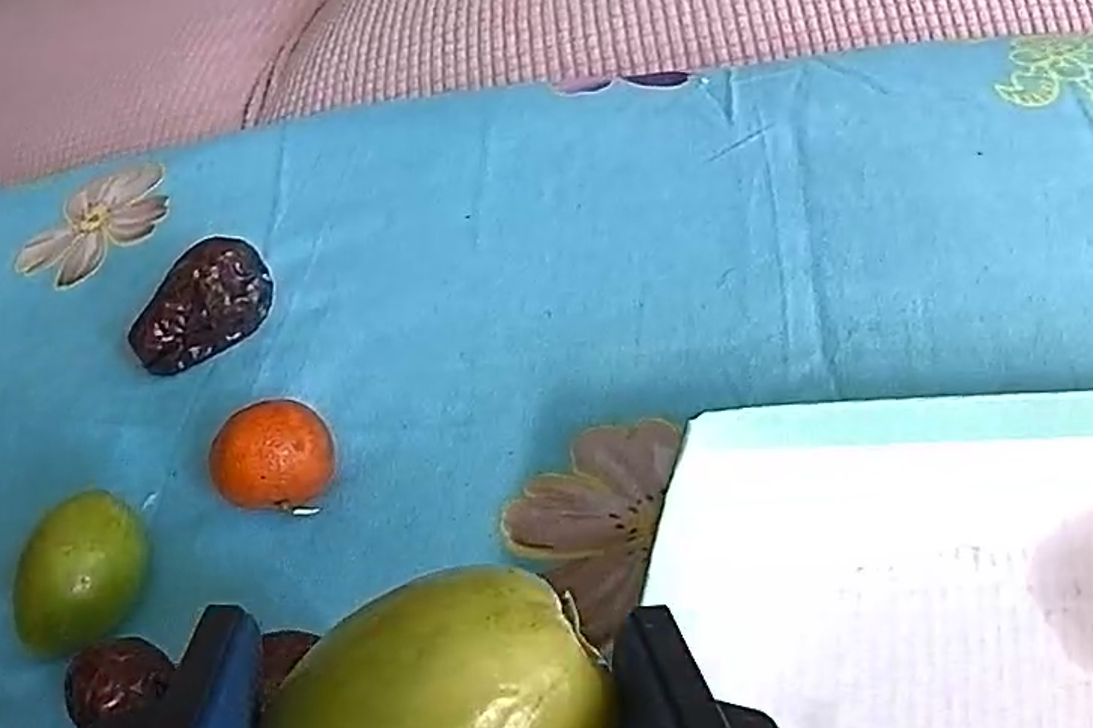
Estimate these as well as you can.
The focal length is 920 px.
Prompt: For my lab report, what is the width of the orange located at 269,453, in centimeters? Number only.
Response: 3.5

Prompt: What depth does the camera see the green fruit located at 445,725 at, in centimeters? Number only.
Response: 10.0

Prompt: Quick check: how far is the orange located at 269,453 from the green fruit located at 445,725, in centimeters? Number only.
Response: 16.0

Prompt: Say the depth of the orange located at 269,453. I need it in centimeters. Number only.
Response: 25.1

